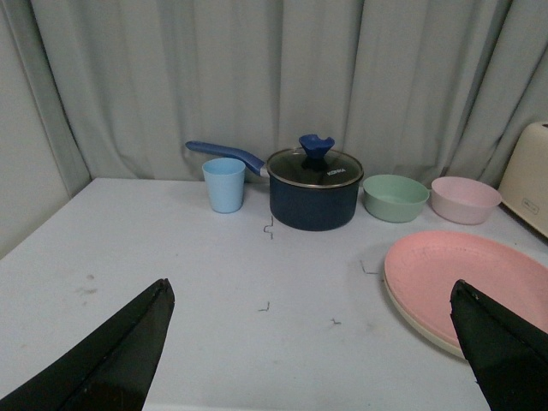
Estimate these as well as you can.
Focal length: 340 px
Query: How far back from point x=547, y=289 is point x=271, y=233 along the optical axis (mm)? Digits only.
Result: 137
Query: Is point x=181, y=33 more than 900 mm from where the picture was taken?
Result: Nope
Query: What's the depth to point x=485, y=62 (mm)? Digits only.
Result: 574
